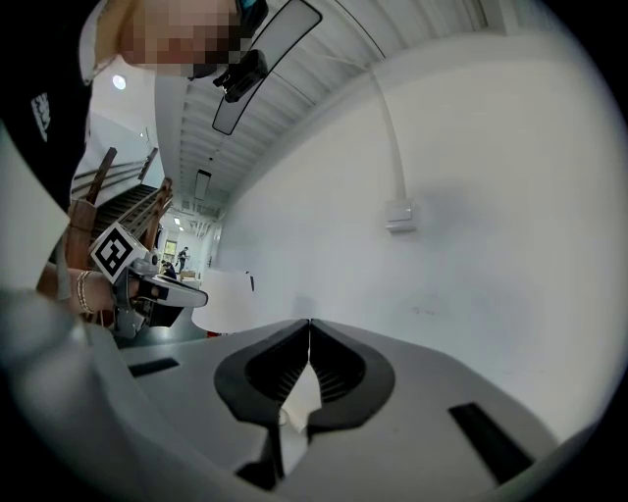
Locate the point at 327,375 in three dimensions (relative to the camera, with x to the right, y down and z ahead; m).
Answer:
(0.009, 0.082, 0.079)

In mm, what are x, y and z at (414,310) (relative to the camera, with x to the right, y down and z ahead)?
(274, 167, 337)

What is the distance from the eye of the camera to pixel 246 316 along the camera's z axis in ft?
1.340

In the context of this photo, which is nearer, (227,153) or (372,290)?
(372,290)

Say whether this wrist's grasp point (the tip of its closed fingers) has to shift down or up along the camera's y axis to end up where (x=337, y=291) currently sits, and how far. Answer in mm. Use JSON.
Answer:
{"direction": "down", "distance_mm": 112}

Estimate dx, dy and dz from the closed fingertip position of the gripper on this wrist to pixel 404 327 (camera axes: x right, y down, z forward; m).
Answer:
(0.260, 0.167, 0.236)

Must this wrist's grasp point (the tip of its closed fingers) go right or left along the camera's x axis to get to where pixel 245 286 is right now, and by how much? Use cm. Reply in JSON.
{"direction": "left", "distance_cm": 20.6}

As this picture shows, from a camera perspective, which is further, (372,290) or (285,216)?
(285,216)

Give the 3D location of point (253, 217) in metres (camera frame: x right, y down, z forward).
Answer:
(-0.634, -0.334, 1.521)

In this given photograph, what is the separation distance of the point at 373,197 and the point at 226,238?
2.841m

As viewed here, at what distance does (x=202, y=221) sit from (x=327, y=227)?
6597 millimetres

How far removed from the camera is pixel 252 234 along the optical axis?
1414mm

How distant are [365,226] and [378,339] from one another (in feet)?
1.579

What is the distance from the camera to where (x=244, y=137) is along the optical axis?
66.47 inches

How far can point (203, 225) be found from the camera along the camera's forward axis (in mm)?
5385

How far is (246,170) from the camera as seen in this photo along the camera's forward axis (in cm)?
258.5

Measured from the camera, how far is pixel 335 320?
20.45 inches

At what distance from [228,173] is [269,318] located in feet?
10.434

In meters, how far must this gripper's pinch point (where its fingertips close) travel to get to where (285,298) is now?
0.727

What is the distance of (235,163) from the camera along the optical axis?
2362 mm

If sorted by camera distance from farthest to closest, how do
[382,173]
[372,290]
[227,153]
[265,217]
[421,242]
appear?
[227,153]
[265,217]
[382,173]
[372,290]
[421,242]

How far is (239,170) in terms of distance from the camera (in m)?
2.611

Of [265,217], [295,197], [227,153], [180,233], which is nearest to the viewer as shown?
[295,197]

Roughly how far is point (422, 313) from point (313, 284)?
1.417 feet

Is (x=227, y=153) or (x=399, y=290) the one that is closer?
(x=399, y=290)

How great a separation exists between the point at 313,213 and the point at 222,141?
2233 mm

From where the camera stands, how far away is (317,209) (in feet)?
2.427
